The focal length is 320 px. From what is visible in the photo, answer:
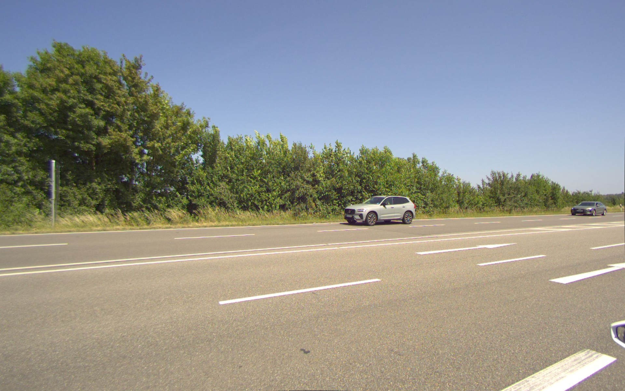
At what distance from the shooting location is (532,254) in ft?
28.2

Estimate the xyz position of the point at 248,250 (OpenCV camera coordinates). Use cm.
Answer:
(-179, 136, 858)

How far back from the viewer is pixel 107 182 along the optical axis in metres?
17.3

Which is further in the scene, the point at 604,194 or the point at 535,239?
the point at 604,194

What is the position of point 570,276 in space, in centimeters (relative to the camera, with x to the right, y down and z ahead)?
(497, 147, 623)

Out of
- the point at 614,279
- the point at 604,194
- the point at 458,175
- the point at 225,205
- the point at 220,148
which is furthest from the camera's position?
the point at 604,194

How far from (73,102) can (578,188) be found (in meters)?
61.9

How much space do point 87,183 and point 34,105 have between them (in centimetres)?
418

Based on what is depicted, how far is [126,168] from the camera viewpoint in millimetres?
18041

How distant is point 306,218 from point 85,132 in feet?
41.3

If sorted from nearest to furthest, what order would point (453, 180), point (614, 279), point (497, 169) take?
point (614, 279), point (453, 180), point (497, 169)

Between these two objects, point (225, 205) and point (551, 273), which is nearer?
point (551, 273)

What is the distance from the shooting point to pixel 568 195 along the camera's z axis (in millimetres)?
48176

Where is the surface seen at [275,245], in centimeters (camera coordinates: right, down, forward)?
(-117, 136, 953)

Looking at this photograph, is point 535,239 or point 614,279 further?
point 535,239

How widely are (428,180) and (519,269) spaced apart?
967 inches

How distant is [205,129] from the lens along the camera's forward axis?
20299mm

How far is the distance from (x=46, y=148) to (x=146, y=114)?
196 inches

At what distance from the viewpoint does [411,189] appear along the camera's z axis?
27.8m

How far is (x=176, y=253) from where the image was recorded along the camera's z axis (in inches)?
309

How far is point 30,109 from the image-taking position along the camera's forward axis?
16500 mm

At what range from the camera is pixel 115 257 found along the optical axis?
7.54 m

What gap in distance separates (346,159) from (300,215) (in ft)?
25.1
